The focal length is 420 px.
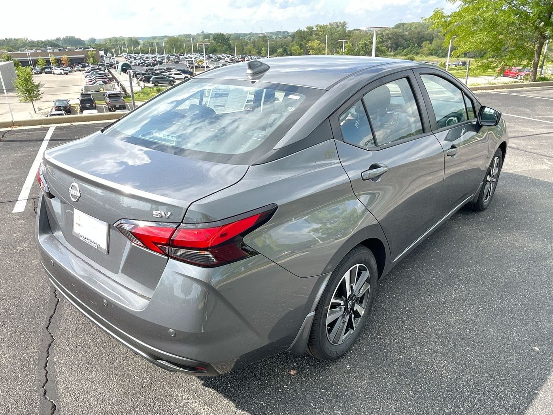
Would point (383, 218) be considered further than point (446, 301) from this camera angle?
No

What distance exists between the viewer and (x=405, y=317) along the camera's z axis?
297 cm

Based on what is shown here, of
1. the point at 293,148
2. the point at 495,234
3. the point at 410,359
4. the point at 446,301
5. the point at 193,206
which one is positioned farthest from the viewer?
the point at 495,234

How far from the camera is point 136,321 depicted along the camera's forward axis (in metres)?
1.88

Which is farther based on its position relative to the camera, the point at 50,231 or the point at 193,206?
the point at 50,231

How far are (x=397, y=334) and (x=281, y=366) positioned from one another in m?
0.82

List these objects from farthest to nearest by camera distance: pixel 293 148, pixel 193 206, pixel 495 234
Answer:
pixel 495 234, pixel 293 148, pixel 193 206

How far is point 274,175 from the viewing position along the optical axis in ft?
6.59

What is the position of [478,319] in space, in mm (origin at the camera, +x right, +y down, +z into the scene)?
(1402, 778, 2965)

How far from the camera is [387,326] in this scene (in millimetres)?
2877

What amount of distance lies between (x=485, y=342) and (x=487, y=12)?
2125 cm

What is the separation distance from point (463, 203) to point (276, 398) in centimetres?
282

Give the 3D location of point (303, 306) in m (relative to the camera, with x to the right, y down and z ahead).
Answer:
(0.14, 0.49, 2.11)

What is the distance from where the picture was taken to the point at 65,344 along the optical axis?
8.68ft

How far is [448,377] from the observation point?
7.97 ft

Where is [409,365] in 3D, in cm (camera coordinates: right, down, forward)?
(79, 94, 252)

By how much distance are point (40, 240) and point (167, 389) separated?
1.15m

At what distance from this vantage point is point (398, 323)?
2905 millimetres

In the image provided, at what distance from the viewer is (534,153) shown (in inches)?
293

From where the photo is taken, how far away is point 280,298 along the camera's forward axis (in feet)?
6.48

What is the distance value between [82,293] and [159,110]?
1.36 metres

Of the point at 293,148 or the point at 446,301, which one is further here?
the point at 446,301

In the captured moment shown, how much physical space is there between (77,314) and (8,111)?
171ft
